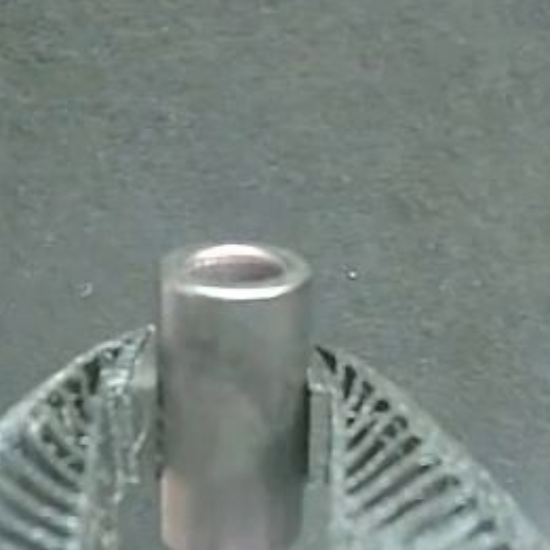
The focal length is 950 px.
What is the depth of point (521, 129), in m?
0.25
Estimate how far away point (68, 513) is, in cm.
9.7
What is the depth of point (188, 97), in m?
0.26
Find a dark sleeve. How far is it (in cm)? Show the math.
Position in the image: (234, 403)
Edges: (161, 405), (306, 405)
Size in the image = 306 - 161 = 145 px
True size ≈ 1.9 cm
Depth = focal length * true size / size in the image = 950 * 1.9 / 145 = 12.4 cm
